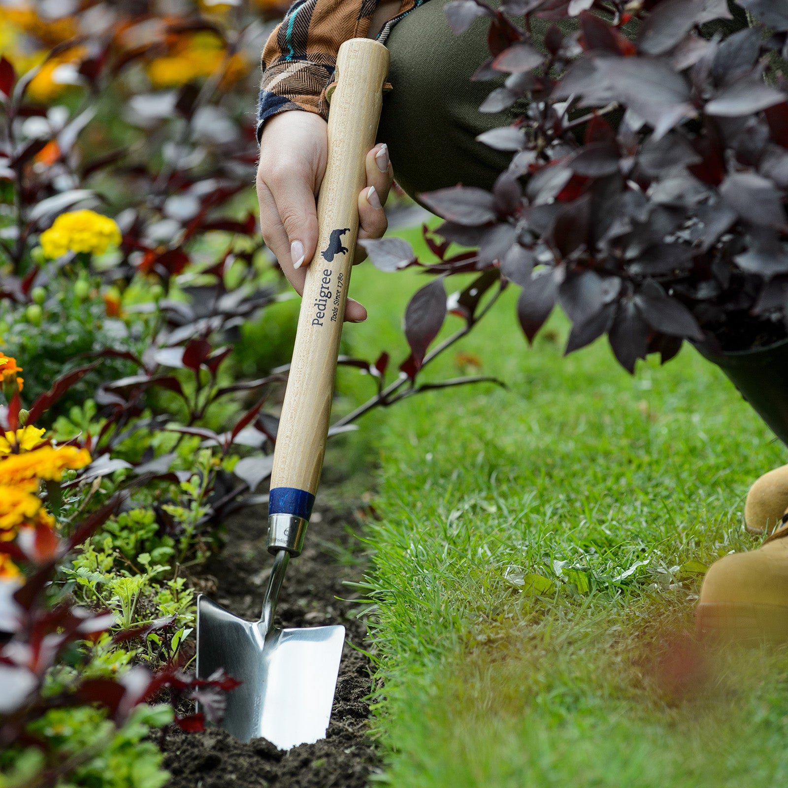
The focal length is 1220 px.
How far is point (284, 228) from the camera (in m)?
0.75
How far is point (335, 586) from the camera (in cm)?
87.9
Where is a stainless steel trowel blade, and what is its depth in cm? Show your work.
Position in the image: (271, 675)
Opposite edges: (197, 618), (328, 719)
Size in pixels = √((328 − 197)² + (719 − 618)²) = 165 px
True size ≈ 9.5 cm
Depth = focal length × true size / size in pixels = 1220 × 9.5 / 165 = 70.2 cm
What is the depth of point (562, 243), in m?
0.56
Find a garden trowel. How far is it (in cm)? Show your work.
Position in the image: (302, 436)
Opposite edges: (258, 734), (362, 39)
Size in pixels = √((362 − 258)² + (734 − 39)²) = 703 px
True size ≈ 41.6 cm
Depth = focal length × true size / size in pixels = 1220 × 41.6 / 703 = 72.2 cm
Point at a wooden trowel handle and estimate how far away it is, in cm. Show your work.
Position in the image: (328, 283)
Opposite edges: (284, 547), (367, 39)
Size in pixels = √((367 − 284)² + (547 − 39)²) = 515 px
True size ≈ 30.9 cm
Depth = focal length × true size / size in pixels = 1220 × 30.9 / 515 = 73.2 cm
